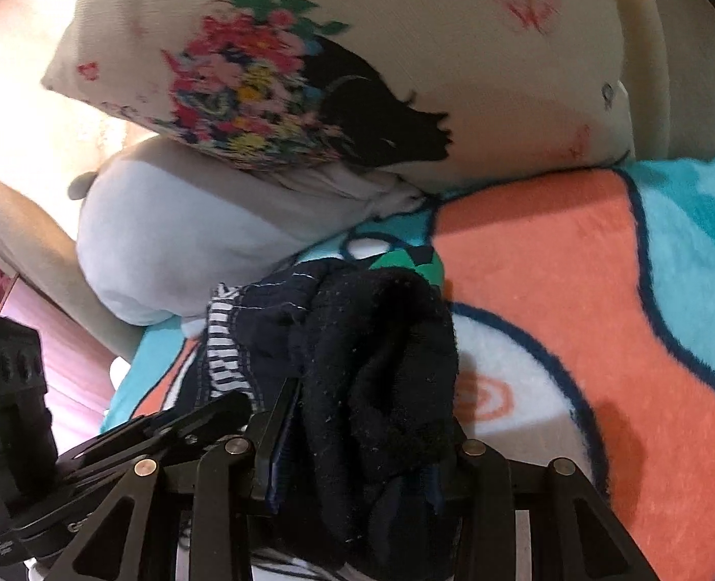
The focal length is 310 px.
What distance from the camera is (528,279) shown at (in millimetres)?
136

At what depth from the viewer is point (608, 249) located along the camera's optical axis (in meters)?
0.116

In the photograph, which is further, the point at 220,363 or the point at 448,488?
the point at 220,363

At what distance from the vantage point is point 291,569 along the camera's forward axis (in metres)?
0.097

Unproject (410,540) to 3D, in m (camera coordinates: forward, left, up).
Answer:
(0.073, -0.017, -0.077)

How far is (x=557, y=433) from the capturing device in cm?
9.3

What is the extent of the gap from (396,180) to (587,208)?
128mm

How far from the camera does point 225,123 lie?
0.145 m

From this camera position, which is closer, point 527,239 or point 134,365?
point 527,239

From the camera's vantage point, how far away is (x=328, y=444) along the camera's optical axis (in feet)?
0.293

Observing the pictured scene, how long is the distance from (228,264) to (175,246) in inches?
1.87

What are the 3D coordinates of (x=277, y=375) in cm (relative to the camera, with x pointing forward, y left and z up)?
(13.0, 3.5, -3.7)

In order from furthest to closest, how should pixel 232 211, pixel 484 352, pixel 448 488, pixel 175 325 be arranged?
pixel 175 325 > pixel 232 211 > pixel 484 352 > pixel 448 488

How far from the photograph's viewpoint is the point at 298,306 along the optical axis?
120 mm

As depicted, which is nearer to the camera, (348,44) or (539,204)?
(348,44)

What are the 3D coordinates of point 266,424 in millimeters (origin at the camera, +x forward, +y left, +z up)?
(88, 28, -42)

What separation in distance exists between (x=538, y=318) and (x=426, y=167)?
10.7 cm

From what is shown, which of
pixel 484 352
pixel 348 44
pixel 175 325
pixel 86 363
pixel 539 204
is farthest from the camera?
pixel 86 363

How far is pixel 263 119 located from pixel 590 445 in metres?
0.206

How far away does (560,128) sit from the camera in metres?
0.122

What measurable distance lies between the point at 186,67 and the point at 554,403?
219 millimetres

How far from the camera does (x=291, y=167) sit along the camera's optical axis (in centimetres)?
20.0

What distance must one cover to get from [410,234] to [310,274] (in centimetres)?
9.1
